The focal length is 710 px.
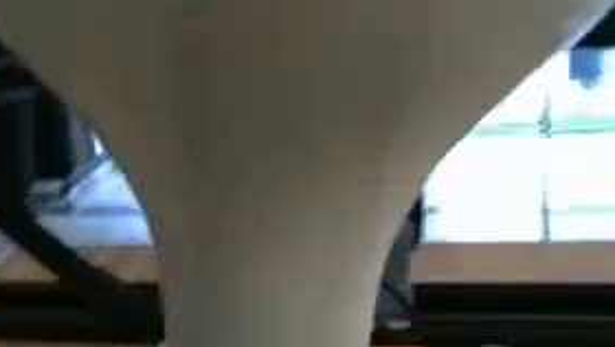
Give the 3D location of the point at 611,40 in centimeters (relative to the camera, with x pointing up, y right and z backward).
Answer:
(13.8, 31.9, -81.1)

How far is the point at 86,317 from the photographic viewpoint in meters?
0.567

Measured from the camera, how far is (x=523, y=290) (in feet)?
1.861

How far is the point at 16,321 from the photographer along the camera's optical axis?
569mm

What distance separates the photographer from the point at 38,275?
25.35 inches

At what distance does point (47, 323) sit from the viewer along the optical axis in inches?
22.16

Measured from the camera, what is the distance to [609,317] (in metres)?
0.538

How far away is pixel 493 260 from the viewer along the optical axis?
63.6 centimetres

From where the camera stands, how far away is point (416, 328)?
0.532m

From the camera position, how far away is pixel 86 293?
1.820 feet
